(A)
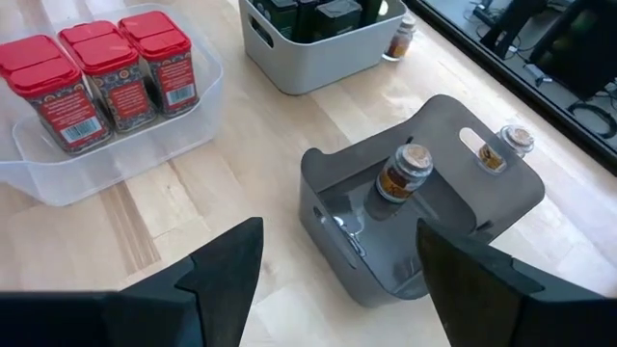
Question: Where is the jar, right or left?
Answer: Right.

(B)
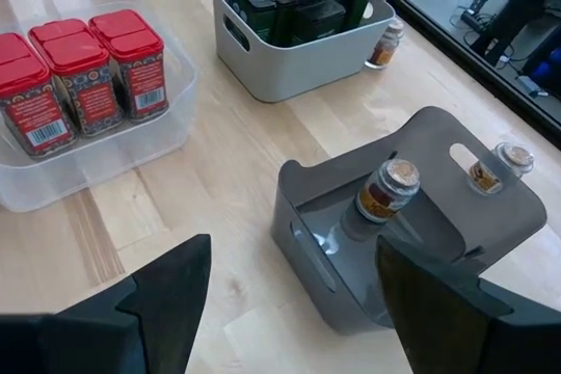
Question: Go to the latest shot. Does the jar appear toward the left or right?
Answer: Right.

